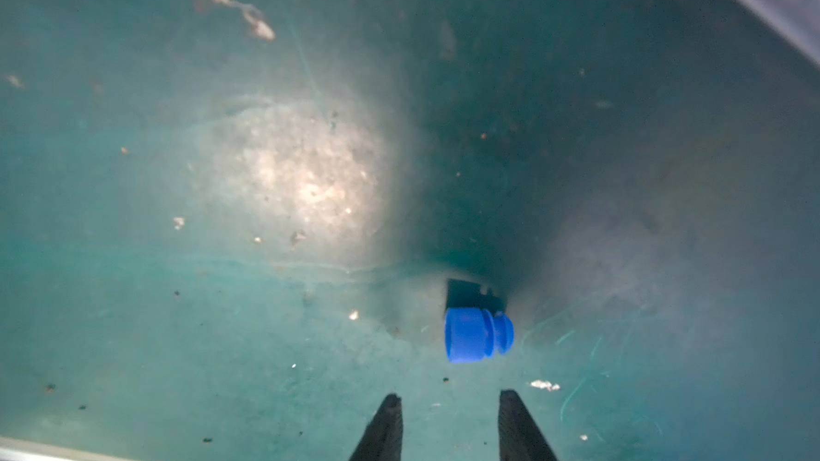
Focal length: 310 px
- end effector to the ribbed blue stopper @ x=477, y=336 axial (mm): 9
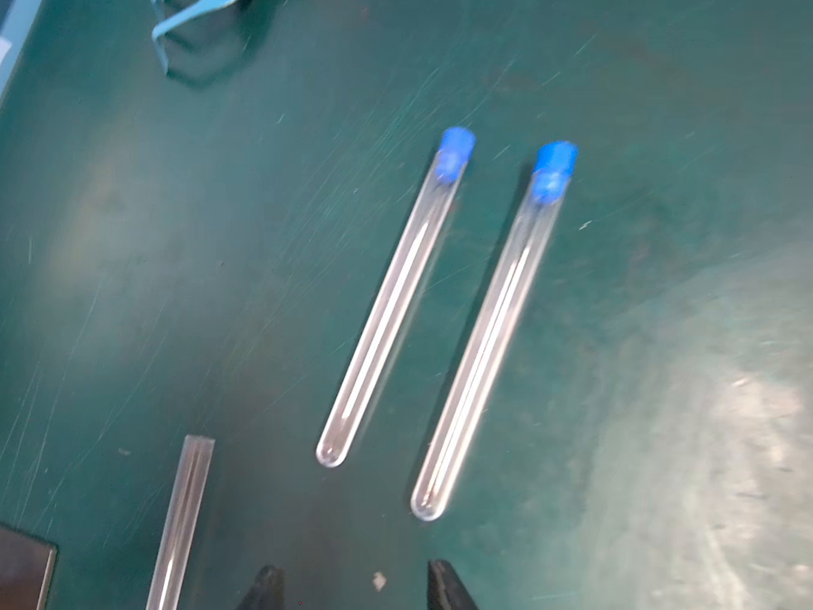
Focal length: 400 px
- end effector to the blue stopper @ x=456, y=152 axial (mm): 148
